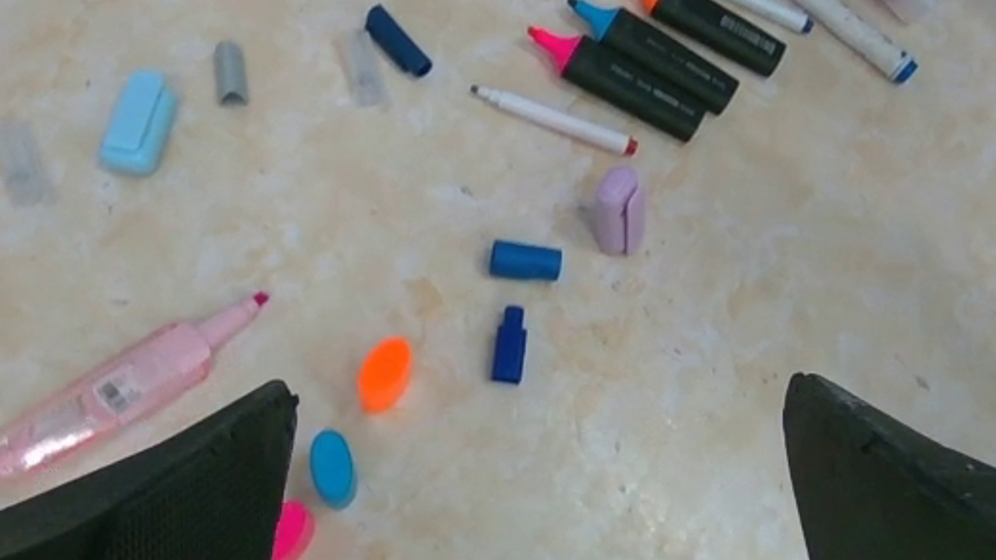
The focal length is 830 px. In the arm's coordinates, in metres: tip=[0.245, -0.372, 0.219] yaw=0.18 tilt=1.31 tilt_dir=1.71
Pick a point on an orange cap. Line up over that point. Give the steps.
Orange cap: pixel (381, 380)
Spot straight below the gripper: (461, 548)
Gap right in the image ≈ -0.036 m
Gap up in the image ≈ 0.057 m
Image right, in the arm's axes = (cos(yaw), sin(yaw)) = (cos(0.18), sin(0.18)) = (0.984, 0.179)
Image up, in the arm's axes = (-sin(yaw), cos(yaw)) = (-0.179, 0.984)
Move = gap right × image right + gap up × image up = -0.036 × (0.984, 0.179) + 0.057 × (-0.179, 0.984) = (-0.046, 0.050) m
New position = tip + move = (0.245, -0.372) + (-0.046, 0.050) = (0.199, -0.322) m
Length of the move = √((-0.046)² + 0.050²) = 0.068 m
Lined up already (within 0.02 m)? 0.068 ≥ 0.02, so no
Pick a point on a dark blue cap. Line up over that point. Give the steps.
Dark blue cap: pixel (381, 27)
Spot straight below the gripper: (461, 548)
Gap right in the image ≈ -0.052 m
Gap up in the image ≈ 0.242 m
Image right, in the arm's axes = (cos(yaw), sin(yaw)) = (cos(0.18), sin(0.18)) = (0.984, 0.179)
Image up, in the arm's axes = (-sin(yaw), cos(yaw)) = (-0.179, 0.984)
Move = gap right × image right + gap up × image up = -0.052 × (0.984, 0.179) + 0.242 × (-0.179, 0.984) = (-0.094, 0.229) m
New position = tip + move = (0.245, -0.372) + (-0.094, 0.229) = (0.151, -0.143) m
Length of the move = √((-0.094)² + 0.229²) = 0.248 m
Lined up already (within 0.02 m)? 0.248 ≥ 0.02, so no
